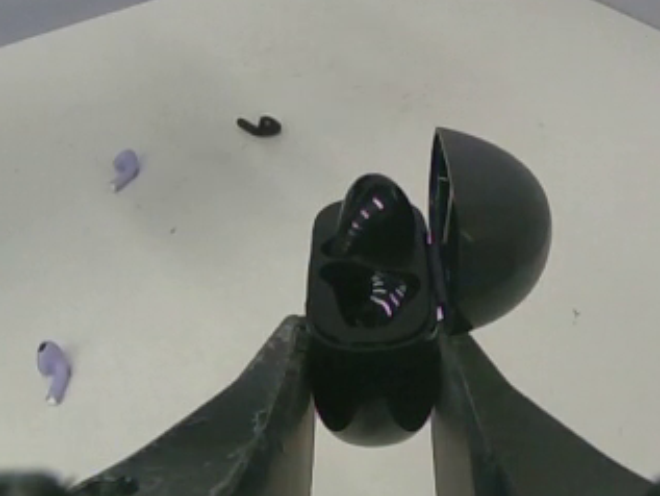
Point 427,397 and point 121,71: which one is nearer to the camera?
point 427,397
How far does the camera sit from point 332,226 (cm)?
14.3
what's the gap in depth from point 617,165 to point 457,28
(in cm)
14.6
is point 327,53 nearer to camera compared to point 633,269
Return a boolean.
False
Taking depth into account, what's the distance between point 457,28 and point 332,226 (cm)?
55.9
